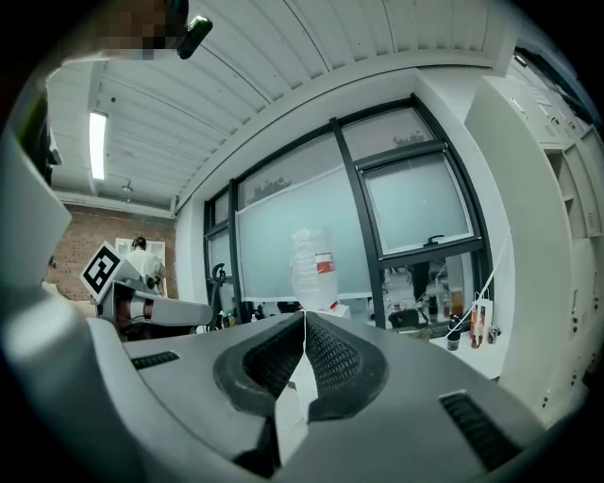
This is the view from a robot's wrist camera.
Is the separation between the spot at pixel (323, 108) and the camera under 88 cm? No.
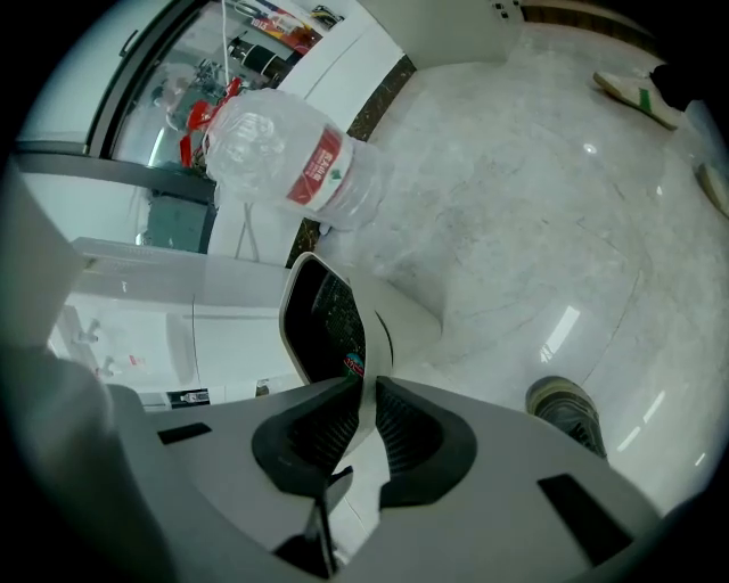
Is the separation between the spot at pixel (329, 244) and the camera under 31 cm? No.
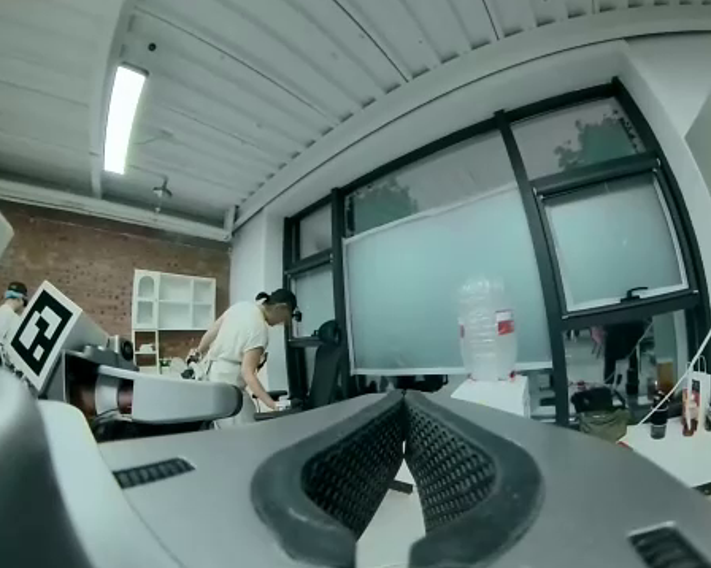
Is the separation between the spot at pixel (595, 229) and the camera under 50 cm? No.
